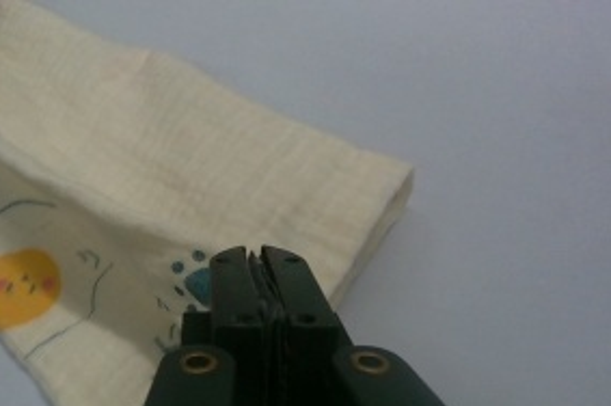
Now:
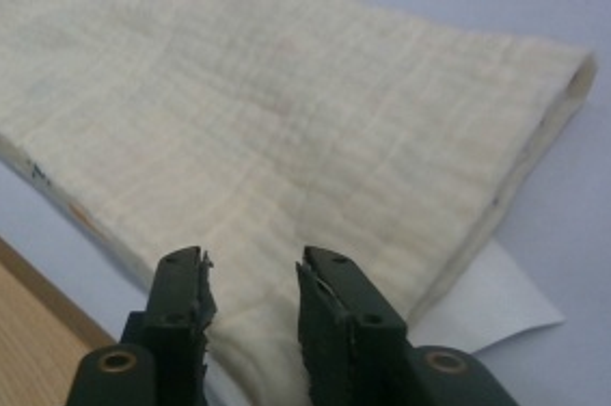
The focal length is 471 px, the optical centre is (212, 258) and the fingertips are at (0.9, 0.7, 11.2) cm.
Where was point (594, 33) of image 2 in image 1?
[414, 158]
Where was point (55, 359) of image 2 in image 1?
out of view
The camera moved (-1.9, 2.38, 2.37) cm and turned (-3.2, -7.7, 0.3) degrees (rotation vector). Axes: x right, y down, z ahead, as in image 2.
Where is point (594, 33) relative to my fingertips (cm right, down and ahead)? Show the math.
In image 1: (414, 158)
Lens distortion: small
With the camera's turn undone = (414, 158) rotated by (3.2, 7.7, -0.3) degrees = (497, 121)
Parallax in x = 497 - 594 = -97 px
Pixels from centre = 497 - 212 = 285 px
Depth = (focal length * move right - pixels from centre * move ahead) / parallax = (471 * (-1.9) - 285 * 2.37) / (-97) = (-894.9 - 675.45) / (-97) = -1570.35 / (-97) = 16.2 cm
Right of the camera ~ 13.3 cm
Down from the camera ~ -7.8 cm
Offset = (right, down, depth) - fingertips = (13.3, -7.8, 16.2) - (0.9, 0.7, 11.2) = (12.4, -8.5, 5.0) cm
Is that point where the fingertips would close? no
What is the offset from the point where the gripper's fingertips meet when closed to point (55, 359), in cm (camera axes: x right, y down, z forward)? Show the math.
In image 1: out of view, so can't triangulate
Estimated depth ~ 15.6 cm
Right of the camera = (x - centre x) * depth / focal length = (55 - 212) * 15.6 / 471 = -5.2 cm
Down from the camera = (y - centre y) * depth / focal length = (359 - 258) * 15.6 / 471 = 3.3 cm
Offset = (right, down, depth) - fingertips = (-5.2, 3.3, 15.6) - (0.9, 0.7, 11.2) = (-6.1, 2.6, 4.4) cm
Is that point where the fingertips would close? no
